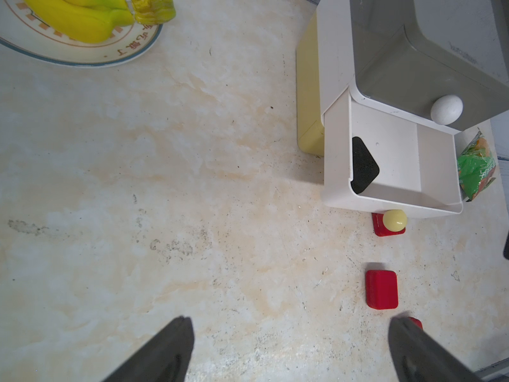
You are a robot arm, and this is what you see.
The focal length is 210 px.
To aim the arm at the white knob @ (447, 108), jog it 17.3 cm to the right and 7.0 cm up.
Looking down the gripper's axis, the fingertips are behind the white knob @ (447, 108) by 18.2 cm.
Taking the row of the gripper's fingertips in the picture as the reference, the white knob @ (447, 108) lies above it.
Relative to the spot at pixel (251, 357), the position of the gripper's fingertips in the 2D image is higher.
